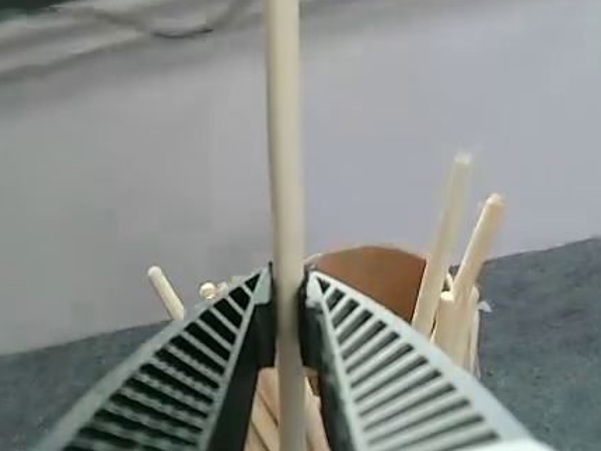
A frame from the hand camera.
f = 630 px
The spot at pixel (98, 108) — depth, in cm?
Roughly 45.0 centimeters from the viewpoint.
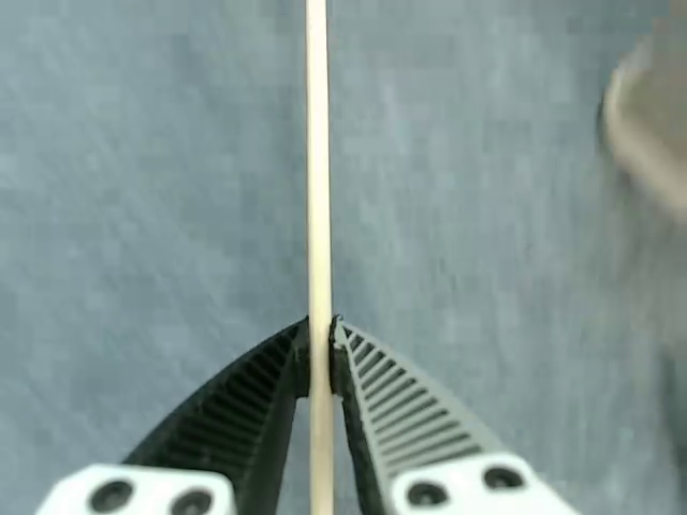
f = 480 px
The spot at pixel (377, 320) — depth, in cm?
Roughly 14.5 centimeters from the viewpoint.
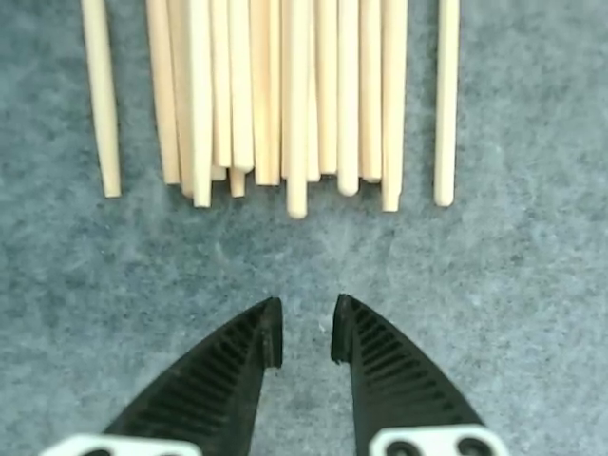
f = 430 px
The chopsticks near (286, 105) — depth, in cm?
Roughly 11.7 centimeters from the viewpoint.
